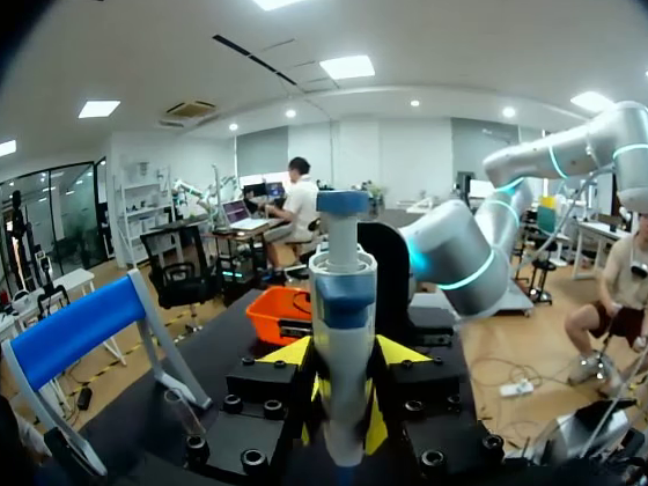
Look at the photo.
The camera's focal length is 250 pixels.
- Depth-wise, the point at <377, 90> or the point at <293, 213>: which comes first?
Options: the point at <377, 90> | the point at <293, 213>
- the point at <293, 213>
- dist the point at <259, 238> to the point at <434, 247>?
Options: 0.31 m | 2.91 m | 0.66 m | 1.38 m
- 2.91 m
- Is the point at <153, 297> less than 2 m out from the lens?
Options: No | Yes
- No
- depth of the point at <434, 247>
Options: 0.29 m | 0.18 m | 0.11 m | 0.47 m
- 0.29 m
- What's the camera's distance to the point at <259, 238>?
Options: 3.04 m | 5.78 m
- 3.04 m
- Identify the one closer to the camera: the point at <485, 112> or the point at <167, 153>.
Options: the point at <167, 153> | the point at <485, 112>
- the point at <485, 112>
